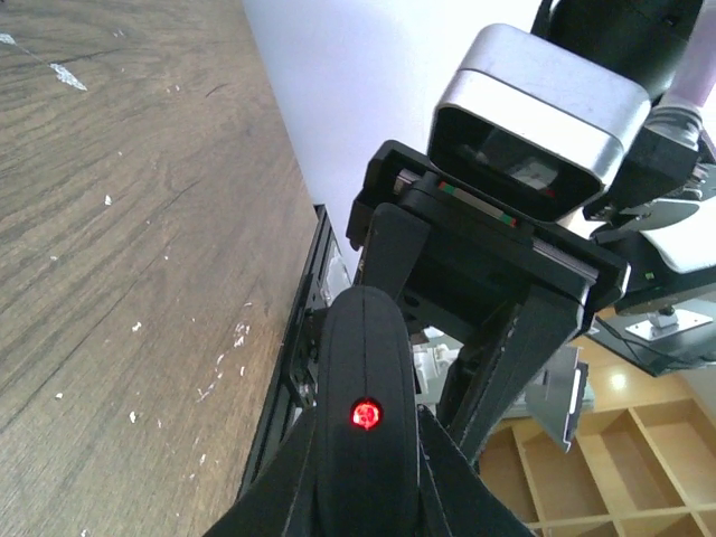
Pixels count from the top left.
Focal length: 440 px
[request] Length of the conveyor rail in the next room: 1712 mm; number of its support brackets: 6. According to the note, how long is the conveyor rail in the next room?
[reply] The conveyor rail in the next room is 1712 mm long.
[request] Pick the farther one: the surface at <377, 395> or the surface at <661, 484>.
[reply] the surface at <661, 484>
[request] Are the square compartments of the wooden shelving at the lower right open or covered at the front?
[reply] The compartments are open at the front.
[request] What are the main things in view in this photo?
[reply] A wood-grain surface with white flecks, a black gripper with a red light, a silver-and-black device, a pale panel and light wooden compartments are in view.
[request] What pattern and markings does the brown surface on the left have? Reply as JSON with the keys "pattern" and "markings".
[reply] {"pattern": "wood grain", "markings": "scattered white flecks"}
